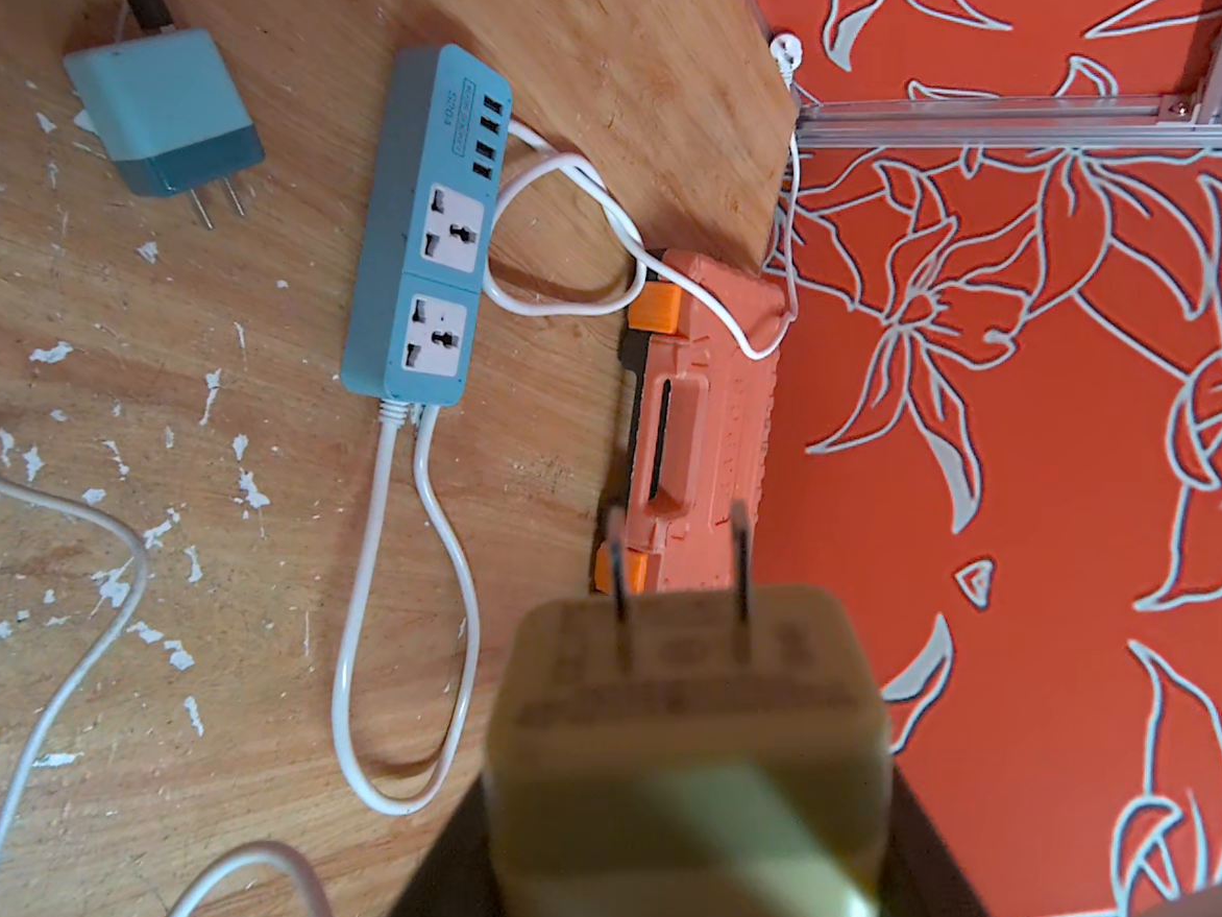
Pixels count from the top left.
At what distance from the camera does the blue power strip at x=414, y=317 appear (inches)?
13.1 in
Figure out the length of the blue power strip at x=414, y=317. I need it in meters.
0.158 m
